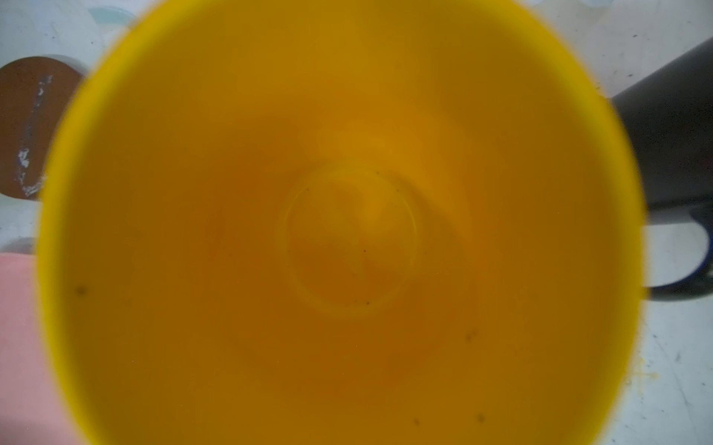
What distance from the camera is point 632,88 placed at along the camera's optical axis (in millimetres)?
145

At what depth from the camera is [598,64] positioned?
0.203 metres

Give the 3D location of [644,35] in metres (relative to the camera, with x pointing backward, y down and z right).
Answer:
(-0.203, -0.152, 0.238)

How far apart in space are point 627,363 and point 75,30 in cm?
37.8

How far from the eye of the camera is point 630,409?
189 mm

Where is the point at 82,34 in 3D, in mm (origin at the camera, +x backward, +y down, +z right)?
(-214, -162, -227)

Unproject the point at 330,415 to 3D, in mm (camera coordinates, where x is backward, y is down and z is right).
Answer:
(-69, 47, -5)

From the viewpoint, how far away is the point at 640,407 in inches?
7.43

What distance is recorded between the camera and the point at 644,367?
0.623 ft

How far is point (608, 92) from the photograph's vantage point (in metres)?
0.201

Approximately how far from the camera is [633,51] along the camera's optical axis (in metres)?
0.203

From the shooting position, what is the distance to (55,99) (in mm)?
199

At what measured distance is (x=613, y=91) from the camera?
20.1 cm
